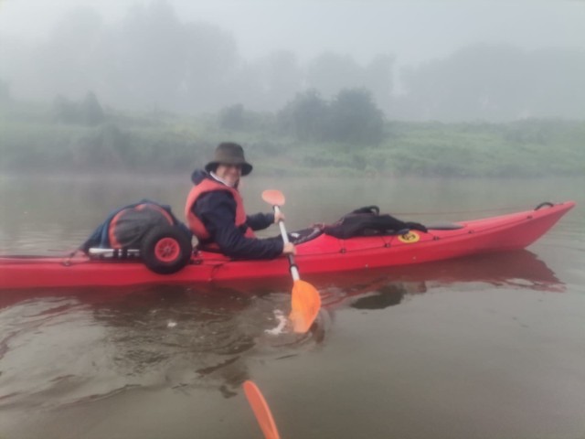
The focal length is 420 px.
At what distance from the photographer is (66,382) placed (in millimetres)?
2273

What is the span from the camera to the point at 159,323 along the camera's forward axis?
10.00 feet

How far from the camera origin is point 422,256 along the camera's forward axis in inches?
183

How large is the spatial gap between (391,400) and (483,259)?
3.38 meters

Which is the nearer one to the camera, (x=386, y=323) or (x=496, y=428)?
(x=496, y=428)

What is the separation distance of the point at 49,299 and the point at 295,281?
2.00m

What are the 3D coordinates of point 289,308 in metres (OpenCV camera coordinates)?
(-0.03, 0.71, 3.38)

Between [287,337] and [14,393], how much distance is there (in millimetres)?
1561

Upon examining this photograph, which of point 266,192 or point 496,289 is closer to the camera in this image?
point 496,289

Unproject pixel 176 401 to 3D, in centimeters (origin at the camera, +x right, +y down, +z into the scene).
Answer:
(-59, 93, 216)

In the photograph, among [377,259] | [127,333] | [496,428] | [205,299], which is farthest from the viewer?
[377,259]

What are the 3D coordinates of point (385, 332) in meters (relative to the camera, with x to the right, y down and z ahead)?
(0.68, 0.82, 3.07)

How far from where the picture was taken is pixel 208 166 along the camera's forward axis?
380 centimetres

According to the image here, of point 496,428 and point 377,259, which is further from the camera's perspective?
point 377,259

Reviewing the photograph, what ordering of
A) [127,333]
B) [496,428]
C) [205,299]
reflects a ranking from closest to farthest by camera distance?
[496,428], [127,333], [205,299]

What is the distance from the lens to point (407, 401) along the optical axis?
87.9 inches

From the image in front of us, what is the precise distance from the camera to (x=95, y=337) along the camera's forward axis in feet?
9.19

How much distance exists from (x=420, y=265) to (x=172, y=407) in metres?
3.27

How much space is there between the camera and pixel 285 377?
240cm

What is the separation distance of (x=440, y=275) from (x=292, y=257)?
1653mm

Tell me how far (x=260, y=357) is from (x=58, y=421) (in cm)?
109

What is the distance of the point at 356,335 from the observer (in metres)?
3.00

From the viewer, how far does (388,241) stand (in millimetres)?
4477
